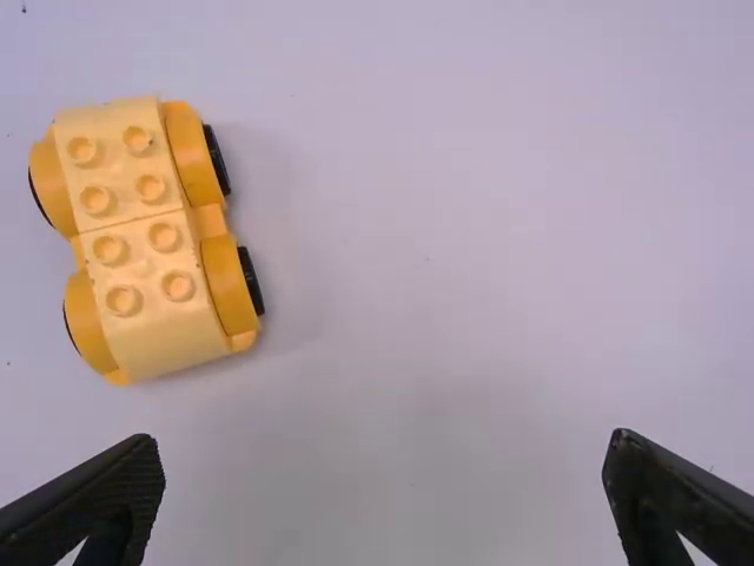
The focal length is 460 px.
**Question:** Under 200mm from my fingertips to the assembly?
A) Yes
B) No
**Answer:** A)

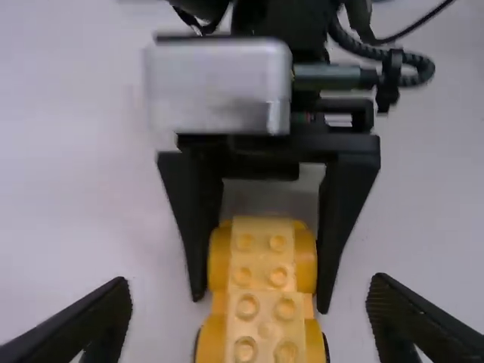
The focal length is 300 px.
**Question:** Under 20mm from my fingertips to the yellow taxi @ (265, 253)?
A) Yes
B) No
**Answer:** B)

